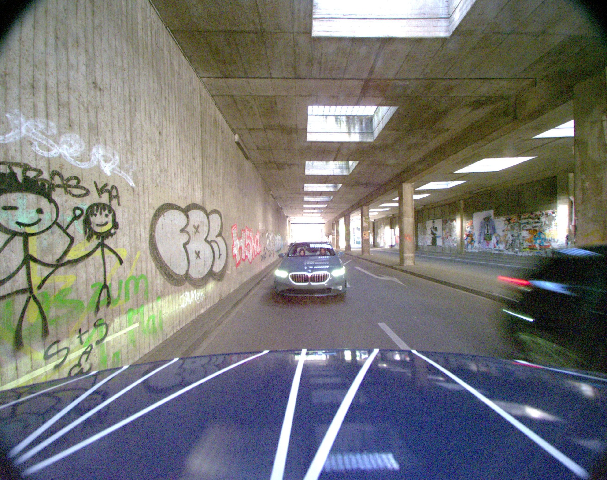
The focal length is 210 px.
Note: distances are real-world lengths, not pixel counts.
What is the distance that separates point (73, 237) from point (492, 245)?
20.1m

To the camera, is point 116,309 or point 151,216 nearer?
point 116,309

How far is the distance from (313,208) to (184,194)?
746 inches

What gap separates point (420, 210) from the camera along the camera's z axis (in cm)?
2371

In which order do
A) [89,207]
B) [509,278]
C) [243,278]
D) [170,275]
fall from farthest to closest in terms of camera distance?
[243,278]
[170,275]
[509,278]
[89,207]

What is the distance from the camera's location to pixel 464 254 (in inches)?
695

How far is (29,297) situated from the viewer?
65.4 inches

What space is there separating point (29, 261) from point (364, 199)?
17.2 metres

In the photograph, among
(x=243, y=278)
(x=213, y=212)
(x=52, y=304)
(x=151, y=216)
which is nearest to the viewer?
(x=52, y=304)

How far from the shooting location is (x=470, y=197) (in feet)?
54.5

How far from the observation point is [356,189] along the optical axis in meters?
13.8

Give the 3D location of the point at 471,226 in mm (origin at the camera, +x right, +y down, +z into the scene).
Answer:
(13237, -1255, 16931)

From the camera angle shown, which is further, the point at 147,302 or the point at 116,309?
the point at 147,302

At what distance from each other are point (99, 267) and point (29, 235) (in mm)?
612

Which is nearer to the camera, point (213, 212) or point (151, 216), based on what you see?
point (151, 216)

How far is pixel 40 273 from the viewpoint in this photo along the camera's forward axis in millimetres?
1736

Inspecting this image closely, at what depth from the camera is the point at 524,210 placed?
42.0ft

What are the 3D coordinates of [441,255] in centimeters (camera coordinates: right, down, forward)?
(1195, 115, 1869)

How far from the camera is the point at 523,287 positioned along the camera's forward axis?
7.39ft

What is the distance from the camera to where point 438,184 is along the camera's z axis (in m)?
14.8

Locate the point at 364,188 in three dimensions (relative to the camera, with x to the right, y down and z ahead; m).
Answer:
(3.76, -3.43, 13.54)

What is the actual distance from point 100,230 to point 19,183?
0.72m

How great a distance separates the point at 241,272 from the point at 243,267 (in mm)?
273
